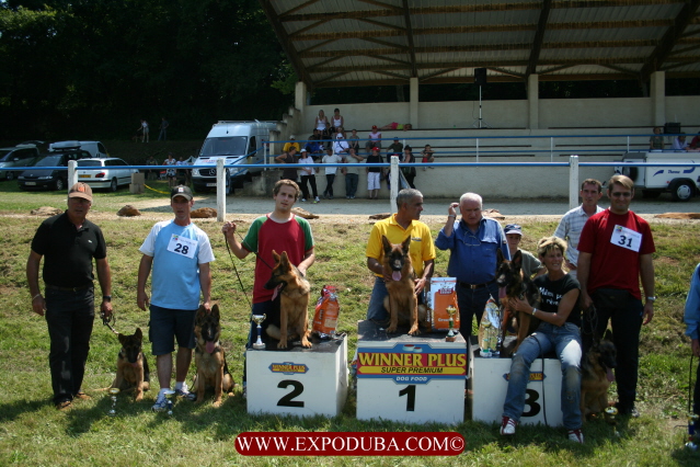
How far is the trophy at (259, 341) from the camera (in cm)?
515.2
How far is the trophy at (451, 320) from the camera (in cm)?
512.5
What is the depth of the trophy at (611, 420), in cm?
484.8
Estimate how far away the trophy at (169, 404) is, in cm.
516.8
